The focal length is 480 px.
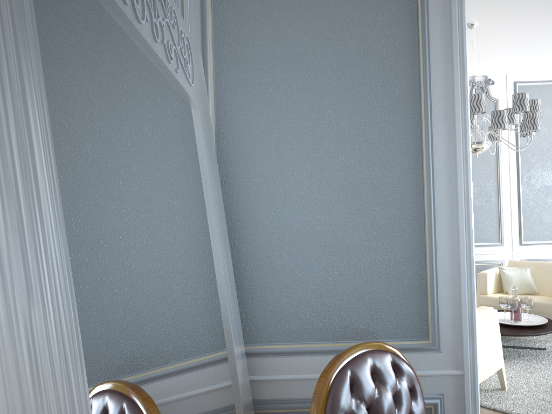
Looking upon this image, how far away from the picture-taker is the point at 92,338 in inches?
18.2

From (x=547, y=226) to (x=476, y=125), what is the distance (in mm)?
2350

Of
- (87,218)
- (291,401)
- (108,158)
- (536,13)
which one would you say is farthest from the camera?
(536,13)

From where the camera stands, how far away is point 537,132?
17.6 feet

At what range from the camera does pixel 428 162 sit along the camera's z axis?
1.70 meters

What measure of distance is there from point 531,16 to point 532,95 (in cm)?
172

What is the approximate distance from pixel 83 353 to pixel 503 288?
5.05m

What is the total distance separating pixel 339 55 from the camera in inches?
67.8

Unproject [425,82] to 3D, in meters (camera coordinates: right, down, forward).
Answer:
(0.53, -0.41, 1.71)

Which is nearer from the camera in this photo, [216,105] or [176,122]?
[176,122]

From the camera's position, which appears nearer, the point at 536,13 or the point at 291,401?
the point at 291,401

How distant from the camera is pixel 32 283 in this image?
1.12 ft

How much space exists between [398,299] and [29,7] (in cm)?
155

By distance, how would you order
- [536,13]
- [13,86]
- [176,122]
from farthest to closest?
1. [536,13]
2. [176,122]
3. [13,86]

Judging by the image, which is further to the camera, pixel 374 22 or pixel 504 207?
pixel 504 207

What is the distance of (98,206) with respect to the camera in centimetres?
53

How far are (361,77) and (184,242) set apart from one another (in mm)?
1047

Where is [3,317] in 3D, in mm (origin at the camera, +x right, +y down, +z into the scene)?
(-170, 74, 298)

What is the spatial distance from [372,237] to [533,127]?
2.60 m

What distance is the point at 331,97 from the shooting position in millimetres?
1721

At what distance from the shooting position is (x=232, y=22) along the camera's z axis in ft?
5.66

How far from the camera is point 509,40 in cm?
444

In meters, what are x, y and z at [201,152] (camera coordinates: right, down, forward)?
(-0.22, -0.14, 1.41)
